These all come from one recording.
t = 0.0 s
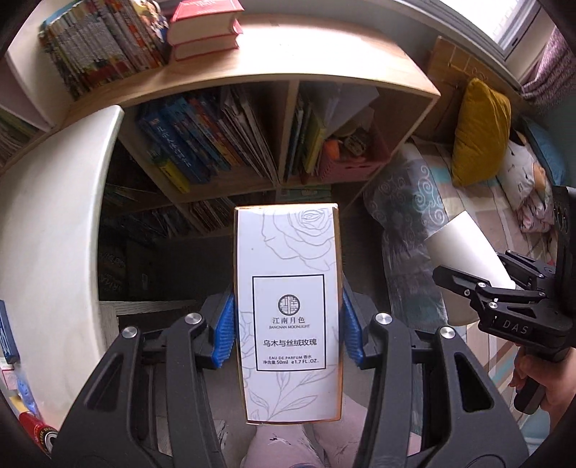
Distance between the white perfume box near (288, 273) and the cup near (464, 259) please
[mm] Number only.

148

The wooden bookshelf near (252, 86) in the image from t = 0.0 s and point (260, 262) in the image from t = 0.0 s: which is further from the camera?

wooden bookshelf near (252, 86) in the image from t = 0.0 s

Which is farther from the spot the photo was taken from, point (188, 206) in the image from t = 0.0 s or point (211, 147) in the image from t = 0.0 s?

point (188, 206) in the image from t = 0.0 s

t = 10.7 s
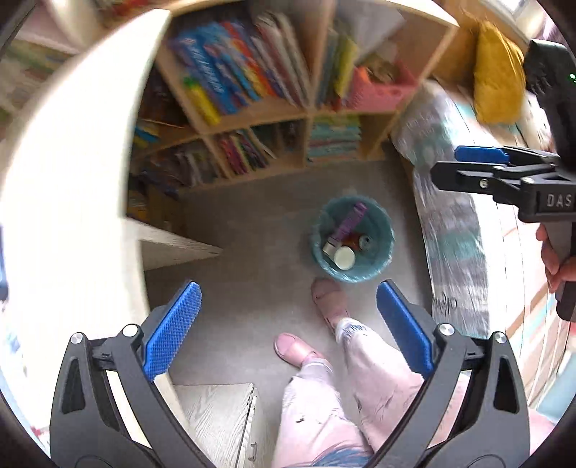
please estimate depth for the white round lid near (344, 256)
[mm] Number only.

720

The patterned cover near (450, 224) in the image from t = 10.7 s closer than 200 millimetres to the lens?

Nope.

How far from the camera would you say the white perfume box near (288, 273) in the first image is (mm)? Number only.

96

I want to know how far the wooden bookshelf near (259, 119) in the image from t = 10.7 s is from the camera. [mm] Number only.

530

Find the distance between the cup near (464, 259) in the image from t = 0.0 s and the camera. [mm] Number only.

136

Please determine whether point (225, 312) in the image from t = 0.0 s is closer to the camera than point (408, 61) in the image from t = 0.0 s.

Yep.

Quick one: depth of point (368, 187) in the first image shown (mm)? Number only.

793

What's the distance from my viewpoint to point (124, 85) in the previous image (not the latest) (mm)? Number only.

222

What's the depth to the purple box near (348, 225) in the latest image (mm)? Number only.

715

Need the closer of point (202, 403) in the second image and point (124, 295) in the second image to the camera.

point (124, 295) in the second image

